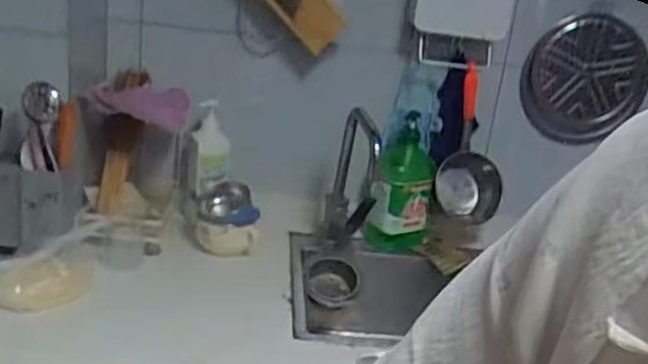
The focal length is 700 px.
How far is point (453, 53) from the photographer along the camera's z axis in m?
1.398

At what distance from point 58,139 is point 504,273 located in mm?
915

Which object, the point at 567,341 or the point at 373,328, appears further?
the point at 373,328

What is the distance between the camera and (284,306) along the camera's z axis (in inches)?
46.47

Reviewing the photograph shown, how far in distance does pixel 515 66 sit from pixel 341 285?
1.989 feet

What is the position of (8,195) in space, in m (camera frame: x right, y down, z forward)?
(-0.494, 0.021, 1.097)

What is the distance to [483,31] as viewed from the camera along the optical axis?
1435 mm

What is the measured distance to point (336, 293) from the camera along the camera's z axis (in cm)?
135.8

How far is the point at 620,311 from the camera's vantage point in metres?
0.236

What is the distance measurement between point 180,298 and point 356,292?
14.28 inches

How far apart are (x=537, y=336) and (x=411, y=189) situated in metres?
1.136

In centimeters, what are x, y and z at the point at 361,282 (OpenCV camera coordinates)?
(7.4, 19.7, 136.6)

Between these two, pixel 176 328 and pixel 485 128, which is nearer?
pixel 176 328

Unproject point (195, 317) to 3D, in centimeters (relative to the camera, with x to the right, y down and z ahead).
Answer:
(-21.0, 22.2, 114.6)

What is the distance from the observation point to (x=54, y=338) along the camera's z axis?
103.2cm

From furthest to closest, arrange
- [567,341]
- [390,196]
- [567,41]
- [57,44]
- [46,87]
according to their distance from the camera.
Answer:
[567,41]
[390,196]
[57,44]
[46,87]
[567,341]

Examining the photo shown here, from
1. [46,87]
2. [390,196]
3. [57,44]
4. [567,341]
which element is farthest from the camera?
[390,196]

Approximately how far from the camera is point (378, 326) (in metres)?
1.424

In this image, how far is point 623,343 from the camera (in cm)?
22.8

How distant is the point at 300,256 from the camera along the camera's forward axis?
4.585ft

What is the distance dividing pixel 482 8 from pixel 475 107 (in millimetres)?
201

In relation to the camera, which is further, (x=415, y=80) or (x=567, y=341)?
(x=415, y=80)

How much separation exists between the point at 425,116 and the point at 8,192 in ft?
2.557
